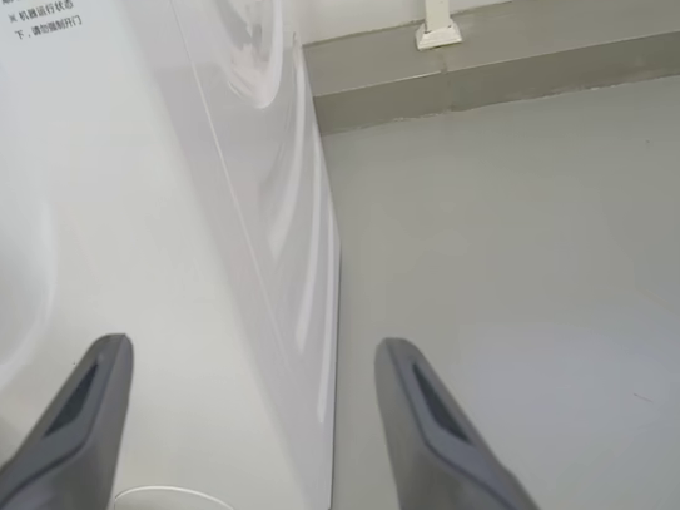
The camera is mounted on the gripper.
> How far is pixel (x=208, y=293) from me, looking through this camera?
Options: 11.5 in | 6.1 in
11.5 in
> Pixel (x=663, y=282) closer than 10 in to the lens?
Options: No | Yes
No
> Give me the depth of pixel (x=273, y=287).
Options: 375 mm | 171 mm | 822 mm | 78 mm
375 mm
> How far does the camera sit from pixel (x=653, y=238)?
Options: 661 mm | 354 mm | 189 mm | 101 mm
661 mm
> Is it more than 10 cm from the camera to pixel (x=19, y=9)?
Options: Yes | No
Yes
